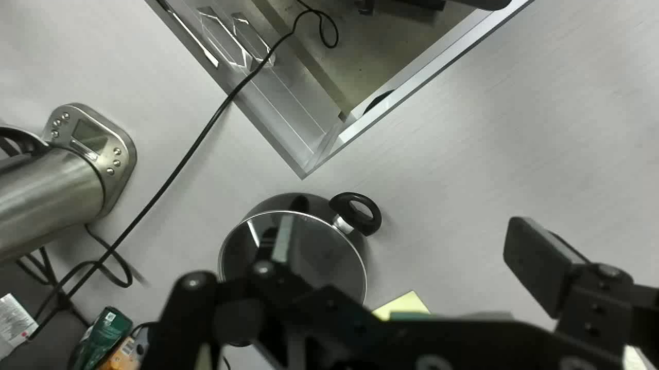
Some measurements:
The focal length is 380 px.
Q1. Camera-frame coordinates of the pot handle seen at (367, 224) (x right, y down, z forward), in meters?
A1. (0.054, 0.056, 0.560)

Q2. In meters, what is the displacement from the camera's optical center to the lid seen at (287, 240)? Use the axes x right, y down, z forward.
A2. (-0.015, 0.019, 0.133)

